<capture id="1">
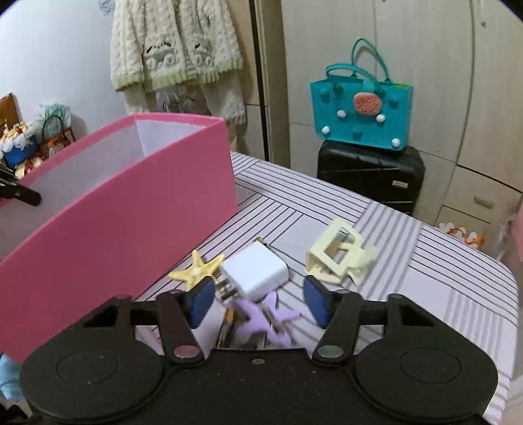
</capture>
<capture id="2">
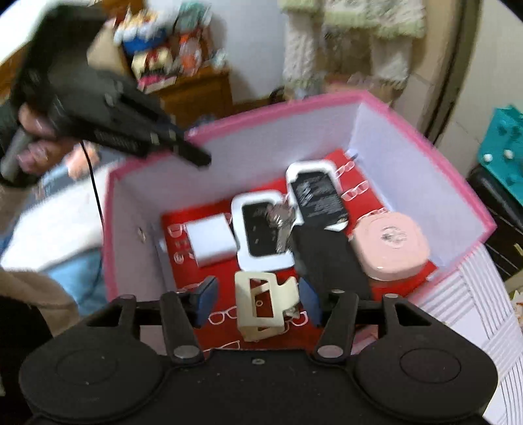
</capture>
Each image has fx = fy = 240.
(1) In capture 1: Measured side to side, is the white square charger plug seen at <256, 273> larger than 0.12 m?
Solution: no
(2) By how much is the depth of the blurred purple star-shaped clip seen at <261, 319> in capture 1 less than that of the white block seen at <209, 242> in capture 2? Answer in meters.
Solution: 0.064
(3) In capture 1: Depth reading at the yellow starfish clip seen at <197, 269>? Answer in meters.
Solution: 0.217
